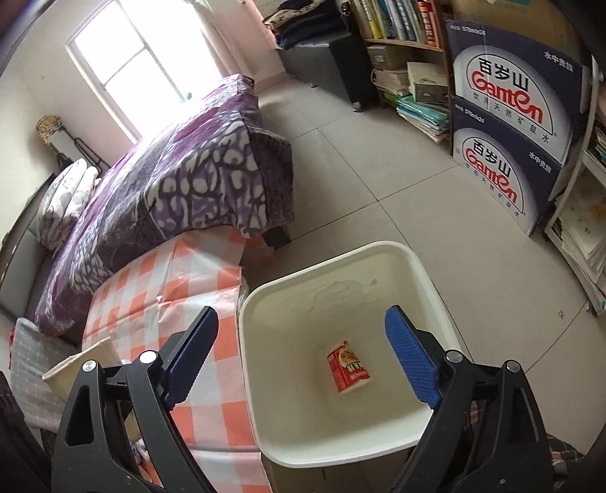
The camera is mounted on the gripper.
The estimated depth of point (350, 385) from the camera is 0.35m.
The picture puts point (304, 236) at a depth of 0.66m.
The estimated depth of point (422, 306) from the camera is 0.24m.
